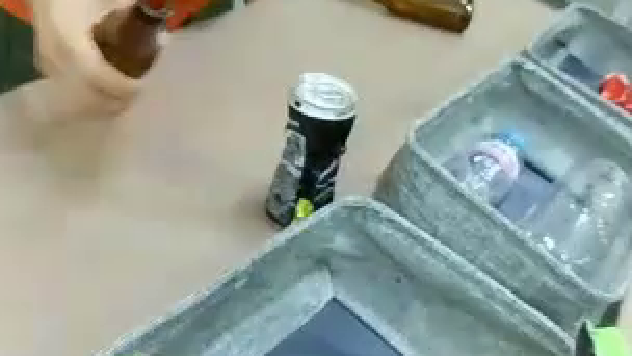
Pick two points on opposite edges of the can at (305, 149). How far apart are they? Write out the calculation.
Real size ≈ 4.6 cm
Edge pixels: (285, 145), (339, 157)
Size in the image = √((339 − 285)² + (157 − 145)²) = 55 px
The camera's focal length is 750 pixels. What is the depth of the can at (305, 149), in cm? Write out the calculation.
Distance = focal length × real size ÷ size in the image = 750 × 4.6 ÷ 55 = 62.7 cm
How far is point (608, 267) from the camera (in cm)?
60.1
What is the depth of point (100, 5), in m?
0.57
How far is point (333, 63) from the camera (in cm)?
87.6
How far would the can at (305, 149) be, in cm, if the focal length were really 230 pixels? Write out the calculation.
Distance = focal length × real size ÷ size in the image = 230 × 4.6 ÷ 55 = 19.2 cm
